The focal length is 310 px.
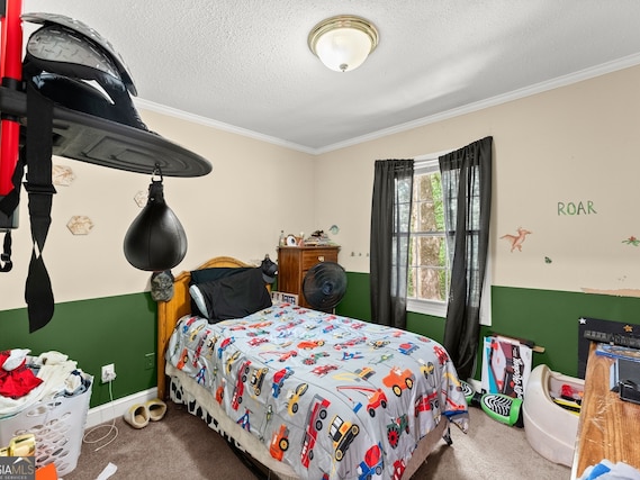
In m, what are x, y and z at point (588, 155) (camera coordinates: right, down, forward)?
(1.96, -0.62, 2.22)

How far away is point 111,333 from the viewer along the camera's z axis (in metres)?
2.53

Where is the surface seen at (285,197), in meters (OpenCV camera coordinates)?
(-0.43, -0.53, 3.83)

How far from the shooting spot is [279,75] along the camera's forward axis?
7.49 ft

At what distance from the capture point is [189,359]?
94.4 inches

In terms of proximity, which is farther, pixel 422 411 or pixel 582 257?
pixel 582 257

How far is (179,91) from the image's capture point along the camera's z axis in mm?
2520

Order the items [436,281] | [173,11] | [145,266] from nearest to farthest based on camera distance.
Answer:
[145,266]
[173,11]
[436,281]

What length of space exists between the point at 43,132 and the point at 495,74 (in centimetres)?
270

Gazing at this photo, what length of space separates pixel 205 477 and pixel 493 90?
136 inches

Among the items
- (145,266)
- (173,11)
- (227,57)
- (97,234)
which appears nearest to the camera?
(145,266)

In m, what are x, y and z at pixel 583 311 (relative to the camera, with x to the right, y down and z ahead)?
(1.95, 0.53, 2.25)

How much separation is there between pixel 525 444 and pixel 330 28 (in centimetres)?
295

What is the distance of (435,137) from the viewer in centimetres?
303

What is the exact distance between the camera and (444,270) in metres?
3.05

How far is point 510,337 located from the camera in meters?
2.55

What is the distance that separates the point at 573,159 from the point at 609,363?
5.07 feet

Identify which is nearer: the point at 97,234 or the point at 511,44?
the point at 511,44

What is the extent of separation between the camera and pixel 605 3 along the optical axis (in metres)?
1.58

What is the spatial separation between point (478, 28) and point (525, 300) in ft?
6.63

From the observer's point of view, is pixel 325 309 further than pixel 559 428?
Yes

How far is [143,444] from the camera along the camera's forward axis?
7.09 feet

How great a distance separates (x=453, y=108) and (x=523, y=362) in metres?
2.26
